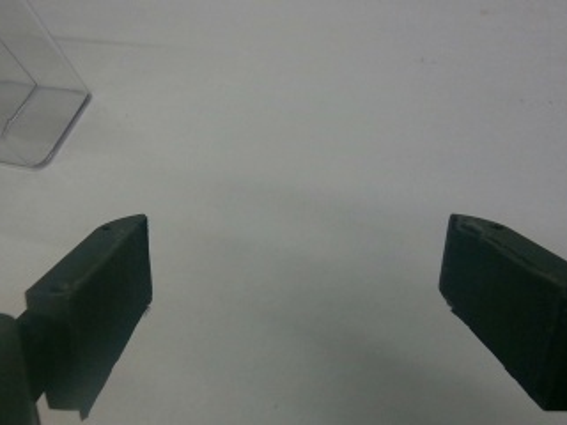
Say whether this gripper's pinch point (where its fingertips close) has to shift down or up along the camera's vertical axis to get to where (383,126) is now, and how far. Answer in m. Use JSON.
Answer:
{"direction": "up", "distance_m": 0.048}

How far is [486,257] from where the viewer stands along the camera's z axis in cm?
8.3

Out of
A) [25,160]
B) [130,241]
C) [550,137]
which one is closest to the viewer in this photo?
[130,241]

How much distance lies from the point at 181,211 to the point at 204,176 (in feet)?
0.070

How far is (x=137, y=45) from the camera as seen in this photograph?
0.798 ft

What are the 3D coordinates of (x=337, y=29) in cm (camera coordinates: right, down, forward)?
(3.2, -10.9, 22.9)

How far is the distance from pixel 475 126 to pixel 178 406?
0.176 meters

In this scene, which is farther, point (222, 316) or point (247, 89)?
point (247, 89)

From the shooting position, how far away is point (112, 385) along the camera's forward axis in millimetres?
142

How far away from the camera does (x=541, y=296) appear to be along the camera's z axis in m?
0.069

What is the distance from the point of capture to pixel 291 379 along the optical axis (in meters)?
0.138

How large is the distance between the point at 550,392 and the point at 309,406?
8.2 centimetres

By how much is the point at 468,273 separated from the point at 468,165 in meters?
0.101

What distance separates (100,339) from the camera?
72mm

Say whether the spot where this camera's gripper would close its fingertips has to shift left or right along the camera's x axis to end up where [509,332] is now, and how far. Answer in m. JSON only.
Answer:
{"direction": "right", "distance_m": 0.042}

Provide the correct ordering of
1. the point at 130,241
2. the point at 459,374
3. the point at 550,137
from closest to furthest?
the point at 130,241 < the point at 459,374 < the point at 550,137

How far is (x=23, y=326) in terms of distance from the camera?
6.2 cm

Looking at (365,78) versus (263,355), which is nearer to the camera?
(263,355)

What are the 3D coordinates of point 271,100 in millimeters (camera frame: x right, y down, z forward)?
(-6, -60, 206)

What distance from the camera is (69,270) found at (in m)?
0.069

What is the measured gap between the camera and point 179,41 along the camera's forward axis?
240mm

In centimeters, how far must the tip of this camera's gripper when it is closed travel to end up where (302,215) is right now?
5.9

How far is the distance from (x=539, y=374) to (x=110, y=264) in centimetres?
8.2

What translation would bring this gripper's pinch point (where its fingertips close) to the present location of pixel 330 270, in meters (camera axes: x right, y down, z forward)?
(0.017, 0.017, 0.044)

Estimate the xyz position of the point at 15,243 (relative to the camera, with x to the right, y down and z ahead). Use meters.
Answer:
(-0.130, 0.015, 0.178)

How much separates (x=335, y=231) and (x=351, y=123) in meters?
0.060

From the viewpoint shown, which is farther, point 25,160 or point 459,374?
point 25,160
